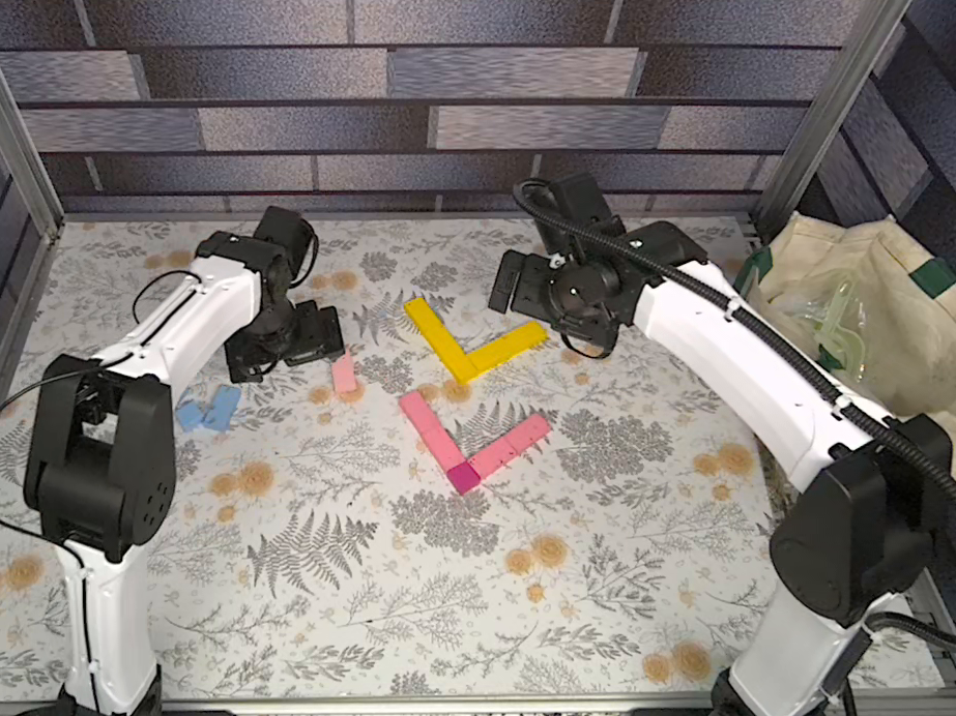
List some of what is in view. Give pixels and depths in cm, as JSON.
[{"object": "magenta small cube", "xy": [464, 476], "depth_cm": 94.3}, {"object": "pink block five", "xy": [413, 405], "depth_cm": 101.5}, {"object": "yellow block upright", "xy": [460, 364], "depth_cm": 105.3}, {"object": "pink block one", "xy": [538, 424], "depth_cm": 98.8}, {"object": "pink block two", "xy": [487, 459], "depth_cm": 95.2}, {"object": "pink block three", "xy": [445, 448], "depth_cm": 96.8}]
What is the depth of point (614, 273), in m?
0.605
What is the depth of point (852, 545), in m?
0.456
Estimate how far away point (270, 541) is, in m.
0.896
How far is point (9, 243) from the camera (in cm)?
118.3
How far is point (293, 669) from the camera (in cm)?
80.7
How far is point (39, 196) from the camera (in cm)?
120.7
